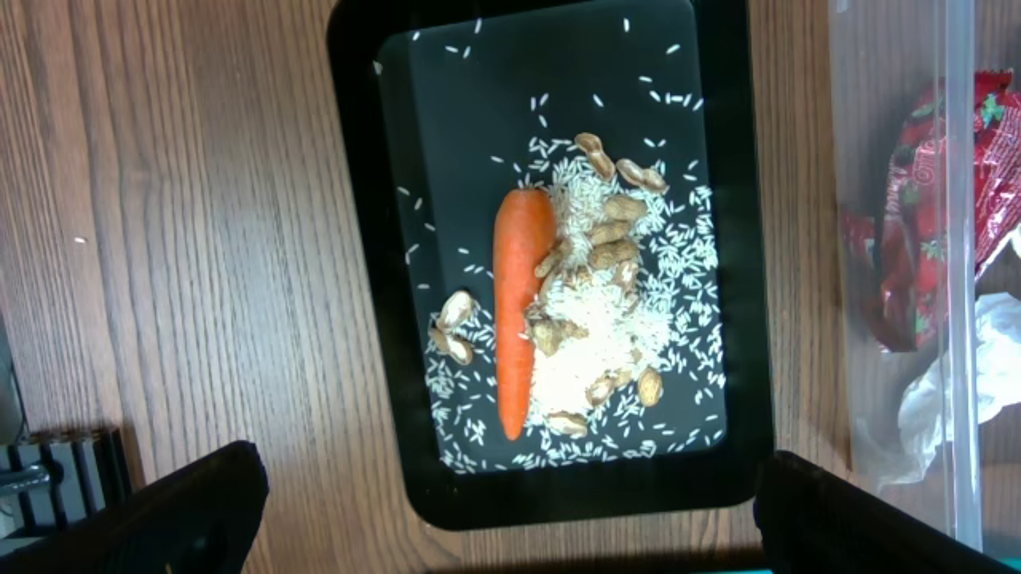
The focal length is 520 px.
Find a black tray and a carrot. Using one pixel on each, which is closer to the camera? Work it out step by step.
Black tray: at (704, 479), depth ≈ 29.5 cm
Carrot: at (527, 222), depth ≈ 25.5 cm
Depths: 25.5 < 29.5
Answer: carrot
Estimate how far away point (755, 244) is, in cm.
27.5
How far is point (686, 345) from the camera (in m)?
0.29
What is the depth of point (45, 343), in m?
0.31
